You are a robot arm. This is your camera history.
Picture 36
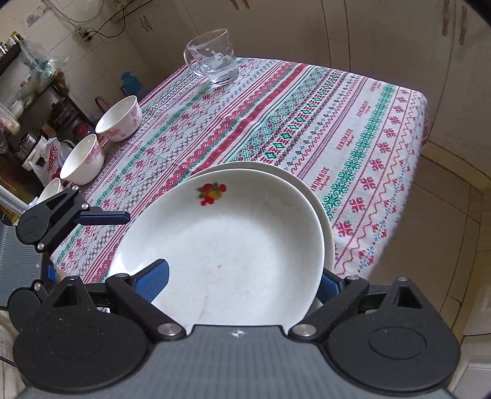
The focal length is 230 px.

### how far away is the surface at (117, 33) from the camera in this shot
~117.8 centimeters

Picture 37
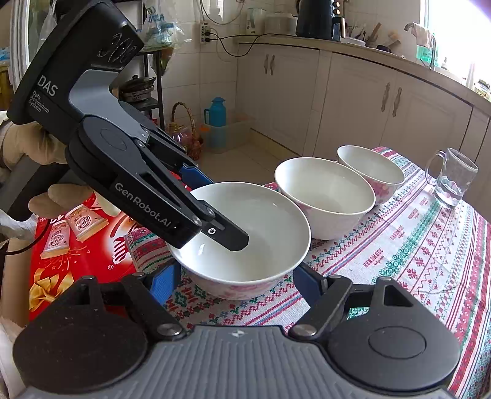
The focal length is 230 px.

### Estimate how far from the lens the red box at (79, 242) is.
~36.4 centimeters

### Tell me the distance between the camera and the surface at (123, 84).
~110.7 centimeters

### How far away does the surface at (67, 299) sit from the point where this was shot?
~6.0 centimeters

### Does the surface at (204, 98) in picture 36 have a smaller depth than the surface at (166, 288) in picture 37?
nope

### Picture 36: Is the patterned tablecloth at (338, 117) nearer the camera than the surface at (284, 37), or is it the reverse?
the patterned tablecloth at (338, 117)

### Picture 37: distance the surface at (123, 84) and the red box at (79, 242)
~118.7 centimeters

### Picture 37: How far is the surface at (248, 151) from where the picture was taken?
~158.8 centimeters

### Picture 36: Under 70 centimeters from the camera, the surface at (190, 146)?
yep

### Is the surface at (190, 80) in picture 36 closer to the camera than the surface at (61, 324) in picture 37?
nope

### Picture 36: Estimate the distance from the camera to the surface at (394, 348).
~4.2 centimeters

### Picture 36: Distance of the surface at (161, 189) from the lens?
~29.5 centimeters

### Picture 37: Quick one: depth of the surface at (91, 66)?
~8.4 centimeters

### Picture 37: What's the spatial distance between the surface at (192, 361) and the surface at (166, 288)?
~7.3 centimeters

